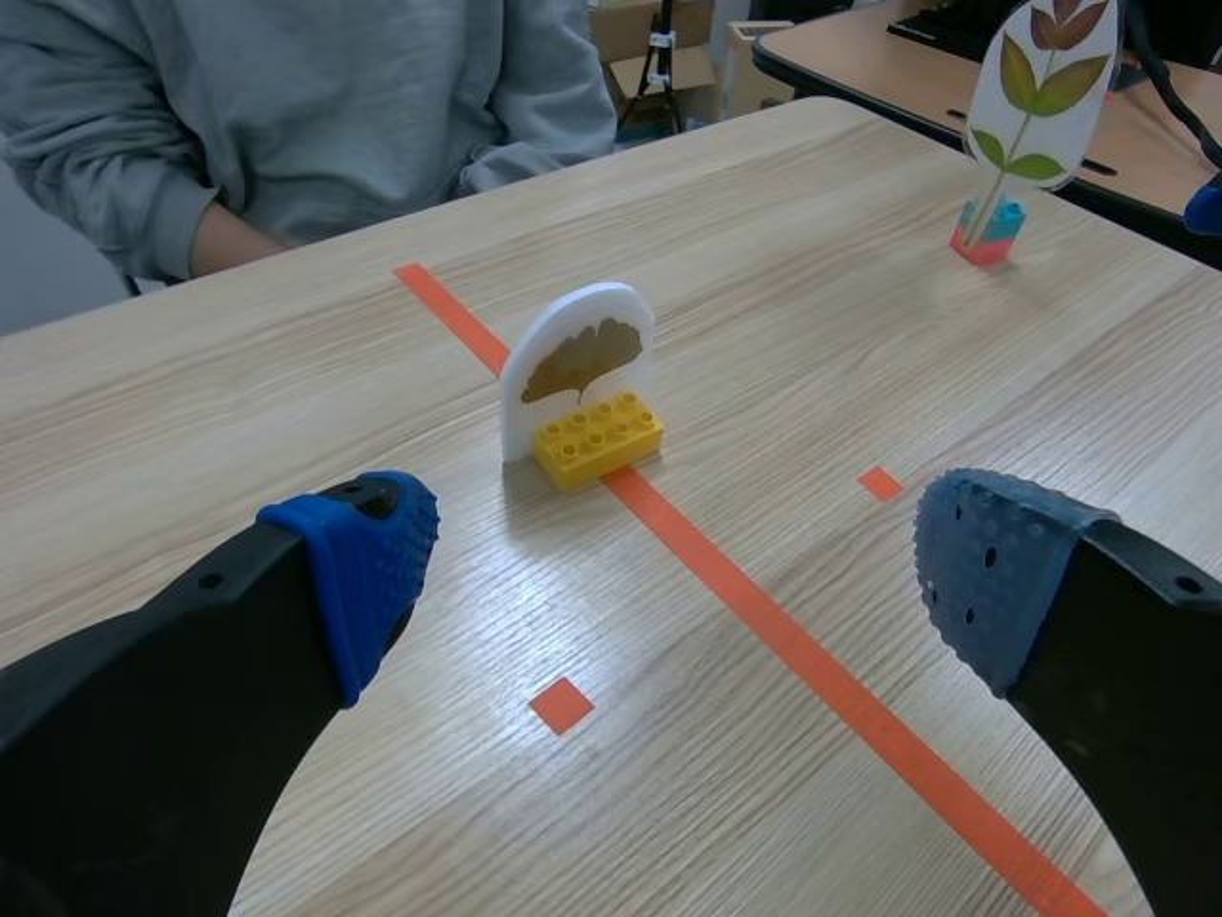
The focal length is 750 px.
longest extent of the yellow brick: 0.066 m
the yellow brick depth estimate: 0.396 m
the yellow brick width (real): 0.036 m
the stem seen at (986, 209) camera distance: 0.559 m
